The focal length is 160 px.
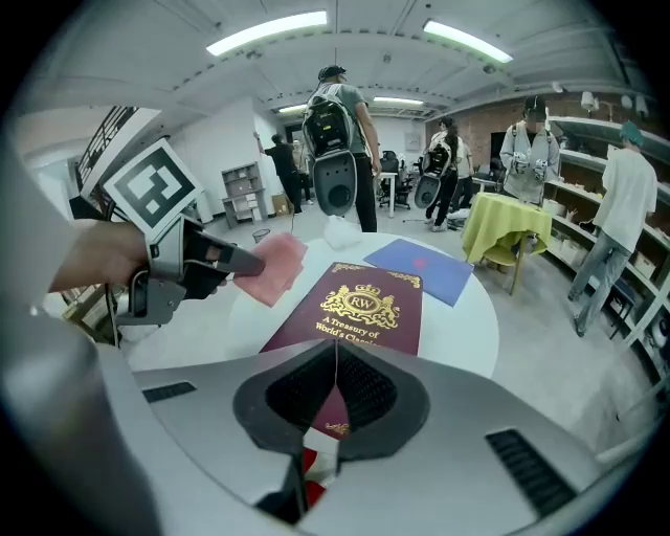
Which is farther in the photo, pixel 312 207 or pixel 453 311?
pixel 312 207

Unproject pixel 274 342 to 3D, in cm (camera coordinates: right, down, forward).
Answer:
(-7.1, 9.2, 16.2)

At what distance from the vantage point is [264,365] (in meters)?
0.07

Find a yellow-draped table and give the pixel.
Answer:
(505, 229)

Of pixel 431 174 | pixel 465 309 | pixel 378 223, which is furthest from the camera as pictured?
pixel 378 223

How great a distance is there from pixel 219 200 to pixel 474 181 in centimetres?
557.6

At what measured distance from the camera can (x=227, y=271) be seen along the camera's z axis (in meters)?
0.16

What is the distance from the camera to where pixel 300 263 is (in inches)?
10.13

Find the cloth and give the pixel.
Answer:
[276, 265]

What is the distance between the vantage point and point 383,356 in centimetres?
7.8

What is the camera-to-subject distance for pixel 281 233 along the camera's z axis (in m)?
0.24

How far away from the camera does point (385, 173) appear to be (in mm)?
2495

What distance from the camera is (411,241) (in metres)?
0.42

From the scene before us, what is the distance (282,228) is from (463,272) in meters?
2.90

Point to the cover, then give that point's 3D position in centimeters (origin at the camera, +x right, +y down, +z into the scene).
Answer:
(361, 308), at (3.0, 5.7, 19.2)

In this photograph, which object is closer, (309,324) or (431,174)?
(309,324)

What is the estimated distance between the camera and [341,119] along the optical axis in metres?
0.84

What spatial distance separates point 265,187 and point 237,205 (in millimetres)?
788

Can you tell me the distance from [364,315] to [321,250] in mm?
272

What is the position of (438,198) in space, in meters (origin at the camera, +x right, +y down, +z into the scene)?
(1.294, -0.826, 1.770)
